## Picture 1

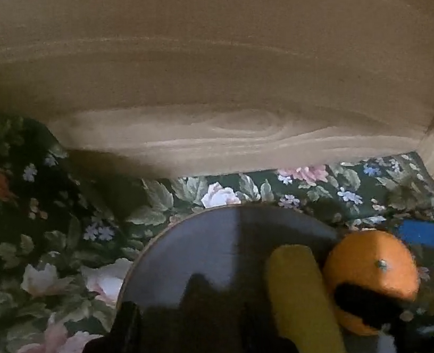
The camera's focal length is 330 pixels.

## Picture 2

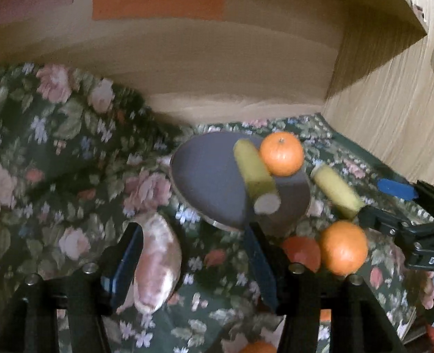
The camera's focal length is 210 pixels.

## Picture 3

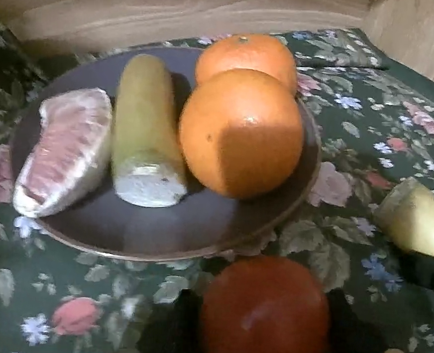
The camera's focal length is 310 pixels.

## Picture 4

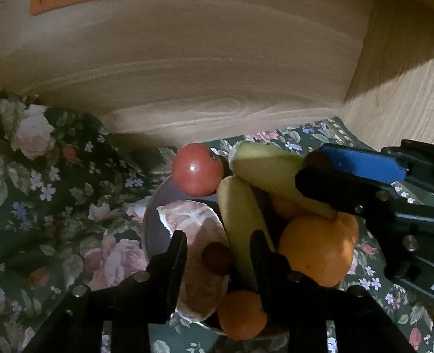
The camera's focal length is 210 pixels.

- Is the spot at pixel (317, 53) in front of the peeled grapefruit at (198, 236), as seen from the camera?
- No
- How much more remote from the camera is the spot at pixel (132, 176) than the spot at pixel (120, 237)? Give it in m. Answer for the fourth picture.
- Roughly 0.069 meters.
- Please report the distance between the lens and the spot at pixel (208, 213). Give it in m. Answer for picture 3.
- It's 0.150 meters away.
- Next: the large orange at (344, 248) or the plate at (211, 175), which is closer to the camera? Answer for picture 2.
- the large orange
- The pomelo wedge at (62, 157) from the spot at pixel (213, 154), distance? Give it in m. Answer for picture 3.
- I'd say 0.074 meters.
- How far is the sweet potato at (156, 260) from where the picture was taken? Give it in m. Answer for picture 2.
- Roughly 0.170 meters.
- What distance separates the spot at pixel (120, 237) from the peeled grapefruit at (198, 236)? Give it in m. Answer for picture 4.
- Around 0.073 meters.
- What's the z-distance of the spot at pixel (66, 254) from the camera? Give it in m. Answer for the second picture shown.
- Roughly 0.164 meters from the viewpoint.
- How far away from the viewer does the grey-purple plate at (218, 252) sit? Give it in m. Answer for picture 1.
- About 0.208 meters from the camera.
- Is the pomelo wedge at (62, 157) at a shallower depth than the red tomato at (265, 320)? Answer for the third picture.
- No
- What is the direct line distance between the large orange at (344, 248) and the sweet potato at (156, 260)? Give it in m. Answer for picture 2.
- Approximately 0.185 meters.
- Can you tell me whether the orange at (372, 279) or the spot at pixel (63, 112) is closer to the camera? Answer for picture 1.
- The closer one is the orange at (372, 279).
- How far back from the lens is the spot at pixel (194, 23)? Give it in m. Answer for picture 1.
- It's about 0.208 meters away.
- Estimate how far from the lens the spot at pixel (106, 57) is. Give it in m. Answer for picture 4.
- 0.177 meters from the camera.
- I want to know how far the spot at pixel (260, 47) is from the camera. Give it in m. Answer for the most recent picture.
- The depth is 0.242 meters.
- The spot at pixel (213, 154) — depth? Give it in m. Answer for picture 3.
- About 0.133 meters.
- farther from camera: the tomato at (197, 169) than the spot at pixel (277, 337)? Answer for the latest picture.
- Yes
